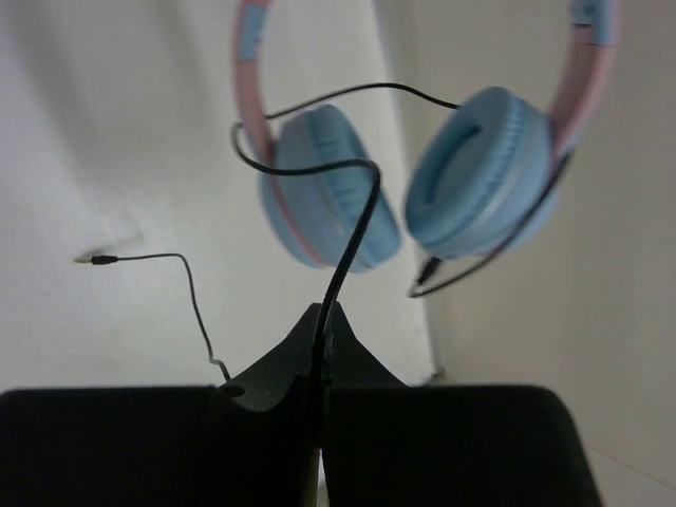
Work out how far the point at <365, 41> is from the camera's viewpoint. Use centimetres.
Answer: Maybe 54.0 centimetres.
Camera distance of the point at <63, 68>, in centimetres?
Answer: 33.4 centimetres.
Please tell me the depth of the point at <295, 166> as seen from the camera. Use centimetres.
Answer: 19.6 centimetres from the camera.
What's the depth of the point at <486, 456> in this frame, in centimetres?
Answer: 3.0 centimetres or so.
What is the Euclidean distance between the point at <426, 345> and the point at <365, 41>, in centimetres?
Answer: I'd say 52.9 centimetres.
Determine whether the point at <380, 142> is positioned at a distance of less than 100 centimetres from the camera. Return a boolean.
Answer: True
